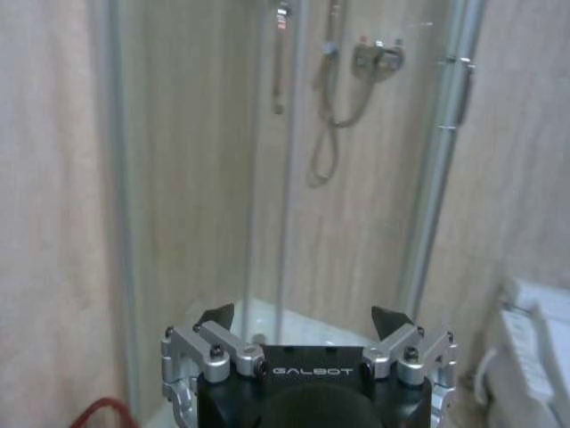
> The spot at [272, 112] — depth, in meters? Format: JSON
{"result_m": 1.46}
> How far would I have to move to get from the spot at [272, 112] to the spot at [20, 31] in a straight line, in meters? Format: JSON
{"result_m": 1.03}
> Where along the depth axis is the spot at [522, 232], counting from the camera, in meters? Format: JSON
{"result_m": 1.26}
